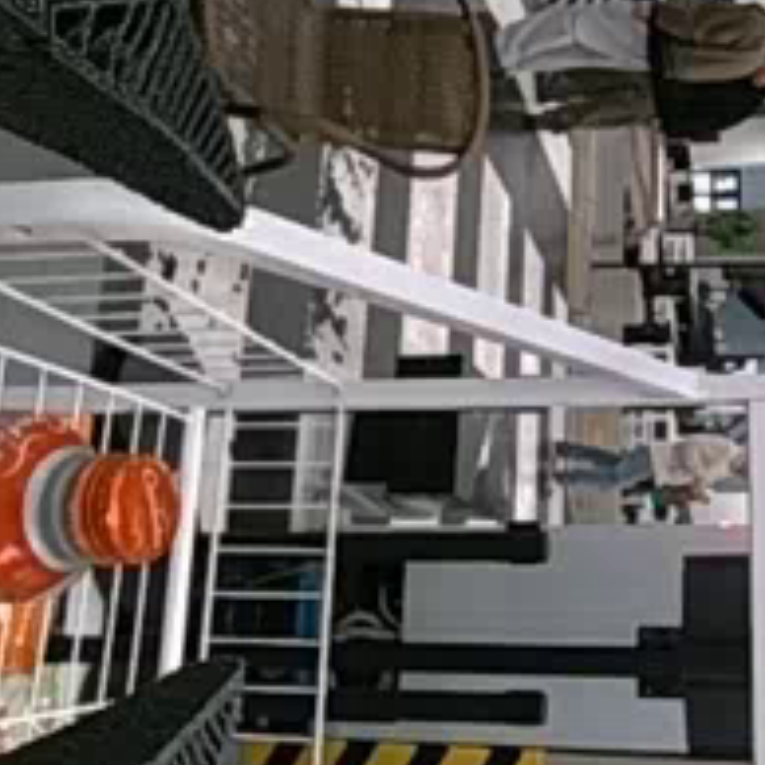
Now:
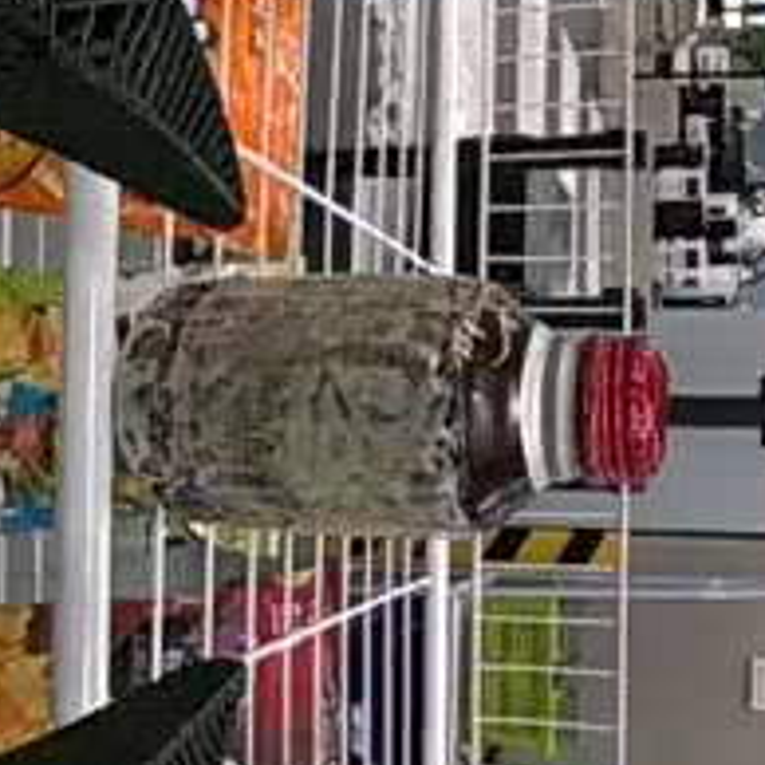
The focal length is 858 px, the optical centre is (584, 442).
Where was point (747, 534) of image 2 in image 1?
[666, 754]
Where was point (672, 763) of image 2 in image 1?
out of view
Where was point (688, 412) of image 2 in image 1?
[569, 661]
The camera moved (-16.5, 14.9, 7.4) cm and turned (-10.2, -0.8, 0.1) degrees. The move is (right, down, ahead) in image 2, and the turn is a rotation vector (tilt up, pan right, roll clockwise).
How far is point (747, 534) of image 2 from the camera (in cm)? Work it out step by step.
Match in image 1: (666, 754)
Lens distortion: small
Corrected for the turn = (666, 754) rotated by (10.2, 0.8, -0.1) degrees = (674, 590)
Shift in x = 674 − 747 = -73 px
Pixels from centre = 674 − 584 = 90 px
Depth = (focal length × move right − pixels from centre × move ahead) ÷ shift = (858 × (-16.5) − 90 × 7.4) ÷ (-73) = (-14157 − 666) ÷ (-73) = -14823 ÷ (-73) = 203.1 cm
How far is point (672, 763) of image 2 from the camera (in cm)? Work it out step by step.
Match in image 1: out of view, so can't triangulate
Estimated depth ≈ 203.8 cm
